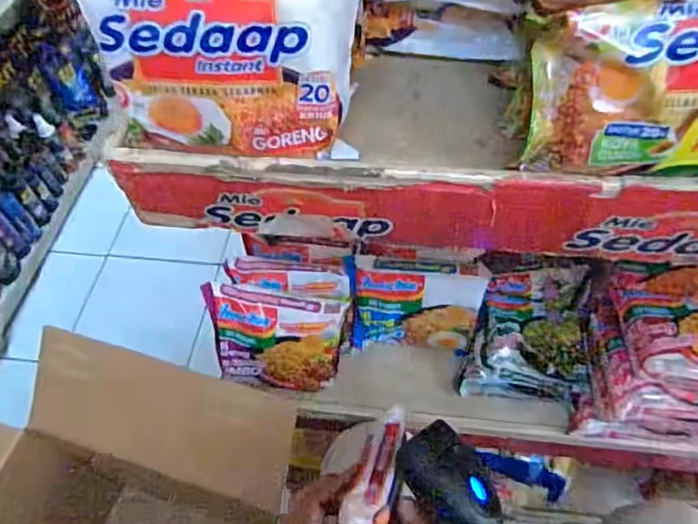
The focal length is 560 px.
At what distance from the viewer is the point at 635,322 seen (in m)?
0.56

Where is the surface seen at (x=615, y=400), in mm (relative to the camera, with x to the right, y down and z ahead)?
(261, 136, 553)

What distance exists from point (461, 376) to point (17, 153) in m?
1.26

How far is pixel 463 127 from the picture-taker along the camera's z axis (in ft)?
1.17

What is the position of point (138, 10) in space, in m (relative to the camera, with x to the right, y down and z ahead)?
(-0.106, -0.127, 0.284)

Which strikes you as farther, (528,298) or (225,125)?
(528,298)

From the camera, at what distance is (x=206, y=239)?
1431 mm

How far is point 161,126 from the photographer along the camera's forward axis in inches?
12.68

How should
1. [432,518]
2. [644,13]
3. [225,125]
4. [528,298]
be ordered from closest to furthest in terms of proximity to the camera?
[644,13] → [225,125] → [432,518] → [528,298]

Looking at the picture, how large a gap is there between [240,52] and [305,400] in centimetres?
46.8

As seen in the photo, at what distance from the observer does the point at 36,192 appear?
141.2 cm

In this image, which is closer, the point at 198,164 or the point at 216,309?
the point at 198,164

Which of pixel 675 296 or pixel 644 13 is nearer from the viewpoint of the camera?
pixel 644 13

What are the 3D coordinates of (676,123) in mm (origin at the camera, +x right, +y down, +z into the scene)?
(164, -69, 282)

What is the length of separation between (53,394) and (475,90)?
1.800 feet

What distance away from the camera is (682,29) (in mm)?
266

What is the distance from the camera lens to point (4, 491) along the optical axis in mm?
638

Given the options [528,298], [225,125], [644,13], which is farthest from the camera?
[528,298]

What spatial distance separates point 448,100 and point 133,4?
0.643 feet

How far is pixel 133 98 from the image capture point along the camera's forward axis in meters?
0.31

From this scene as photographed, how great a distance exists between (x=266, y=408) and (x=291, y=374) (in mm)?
61

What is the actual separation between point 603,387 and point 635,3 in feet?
1.41

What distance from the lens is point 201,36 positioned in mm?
287
